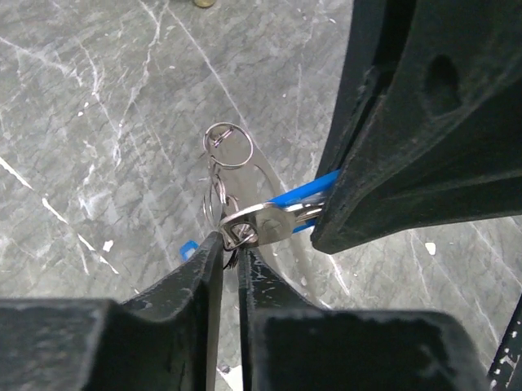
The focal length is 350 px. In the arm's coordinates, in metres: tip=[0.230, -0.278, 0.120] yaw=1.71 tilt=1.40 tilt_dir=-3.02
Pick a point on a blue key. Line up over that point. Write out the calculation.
Blue key: pixel (301, 195)
Where the gripper would land: (219, 298)
Offset right in the picture ≈ 0.016 m
Offset up in the picture ≈ -0.007 m (as if seen from straight overhead; perspective puts the point's pixel above the landing spot)
Picture right, in the arm's axes = (cos(yaw), sin(yaw)) = (cos(1.71), sin(1.71)) = (-0.139, 0.990)
Picture up, in the arm's axes = (-sin(yaw), cos(yaw)) = (-0.990, -0.139)
Move = offset right × picture right + offset up × picture up = 0.016 × (-0.139, 0.990) + (-0.007) × (-0.990, -0.139) = (0.005, 0.017) m
Goal = tip + move = (0.230, -0.278) + (0.005, 0.017) = (0.235, -0.261) m
Length of the move = √(0.005² + 0.017²) = 0.018 m
Lined up before moving (within 0.02 m)? 0.018 < 0.02, so yes
